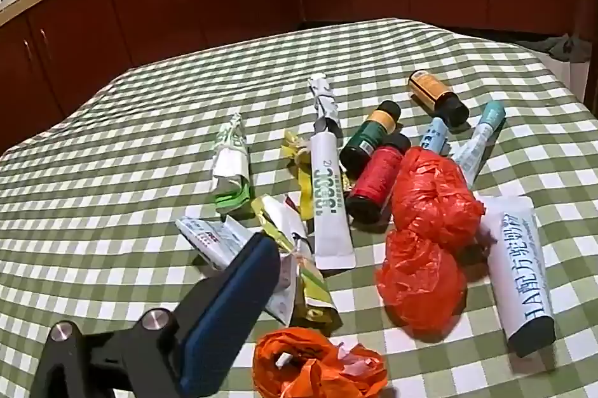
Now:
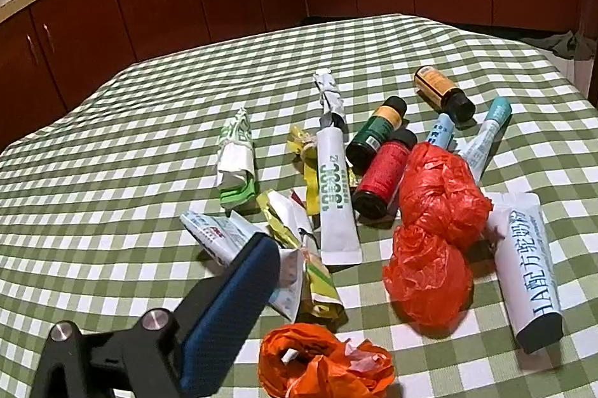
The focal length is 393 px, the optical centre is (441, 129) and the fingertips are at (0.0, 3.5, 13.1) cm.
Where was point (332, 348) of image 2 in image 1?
[326, 352]
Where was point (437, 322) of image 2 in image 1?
[430, 326]
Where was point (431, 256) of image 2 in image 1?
[423, 260]
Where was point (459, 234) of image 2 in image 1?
[451, 238]
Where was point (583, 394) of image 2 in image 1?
[576, 397]
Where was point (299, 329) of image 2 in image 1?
[293, 333]
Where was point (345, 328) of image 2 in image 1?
[339, 332]
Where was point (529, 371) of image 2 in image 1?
[522, 374]
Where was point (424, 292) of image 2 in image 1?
[417, 296]
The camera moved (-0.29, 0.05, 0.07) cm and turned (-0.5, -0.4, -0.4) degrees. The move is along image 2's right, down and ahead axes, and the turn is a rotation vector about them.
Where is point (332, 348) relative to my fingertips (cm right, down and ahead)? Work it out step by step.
Match in image 1: (326, 352)
Lens distortion: too large to triangulate
Depth by eye ≈ 14.5 cm
Right of the camera ≈ -4.7 cm
Down from the camera ≈ 9.4 cm
Offset = (right, down, depth) − fingertips = (-4.7, 9.4, 14.5) − (0.0, 3.5, 13.1) = (-4.7, 5.9, 1.4) cm
Between the fingers? no
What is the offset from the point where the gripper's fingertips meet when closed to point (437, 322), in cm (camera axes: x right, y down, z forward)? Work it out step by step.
Match in image 1: (430, 326)
Lens distortion: too large to triangulate
Depth by eye ≈ 17.3 cm
Right of the camera ≈ -0.2 cm
Down from the camera ≈ 9.3 cm
Offset = (right, down, depth) − fingertips = (-0.2, 9.3, 17.3) − (0.0, 3.5, 13.1) = (-0.2, 5.8, 4.2) cm
Between the fingers? no
